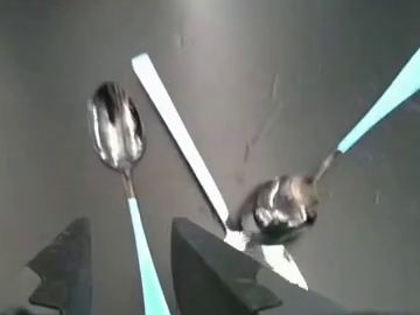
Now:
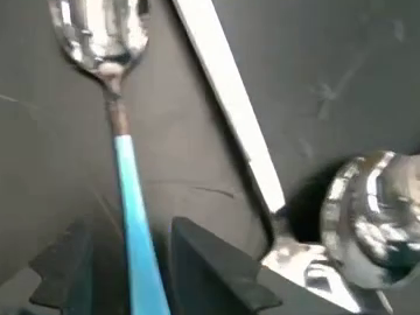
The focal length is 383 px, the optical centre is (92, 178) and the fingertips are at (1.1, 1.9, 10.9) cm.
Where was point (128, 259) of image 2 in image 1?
[141, 277]
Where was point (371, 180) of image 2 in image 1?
[272, 192]
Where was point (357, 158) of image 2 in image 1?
[268, 182]
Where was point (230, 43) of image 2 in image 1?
[192, 134]
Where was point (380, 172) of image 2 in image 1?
[276, 187]
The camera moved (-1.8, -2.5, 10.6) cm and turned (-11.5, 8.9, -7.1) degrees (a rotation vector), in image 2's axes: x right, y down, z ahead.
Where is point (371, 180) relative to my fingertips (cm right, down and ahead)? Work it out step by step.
Same point in image 1: (272, 192)
Lens distortion: small
Corrected for the turn = (272, 192) rotated by (11.5, -8.9, 7.1) degrees = (207, 134)
Shift in x = 207 − 371 = -164 px
Pixels from centre = 207 − 92 = 115 px
Depth = (focal length × move right − pixels from centre × move ahead) / shift = (383 × (-1.8) − 115 × 10.6) / (-164) = (-689.4 − 1219) / (-164) = -1908.4 / (-164) = 11.6 cm
Right of the camera ≈ 8.6 cm
Down from the camera ≈ 0.1 cm
From the fingertips = (right, down, depth) − fingertips = (8.6, 0.1, 11.6) − (1.1, 1.9, 10.9) = (7.5, -1.8, 0.7) cm
Between the fingers? no
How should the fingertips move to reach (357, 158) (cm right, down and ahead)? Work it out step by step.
Same point in image 1: (268, 182)
Lens distortion: small
Corrected for the turn = (268, 182) rotated by (11.5, -8.9, 7.1) degrees = (205, 124)
Shift in x = 205 − 357 = -152 px
Pixels from centre = 205 − 92 = 113 px
Depth = (focal length × move right − pixels from centre × move ahead) / shift = (383 × (-1.8) − 113 × 10.6) / (-152) = (-689.4 − 1197.8) / (-152) = -1887.2 / (-152) = 12.4 cm
Right of the camera = (x − centre x) × depth / focal length = (357 − 92) × 12.4 / 383 = 8.6 cm
Down from the camera = (y − centre y) × depth / focal length = (158 − 178) × 12.4 / 383 = -0.6 cm
From the fingertips = (right, down, depth) − fingertips = (8.6, -0.6, 12.4) − (1.1, 1.9, 10.9) = (7.5, -2.5, 1.5) cm
Between the fingers? no
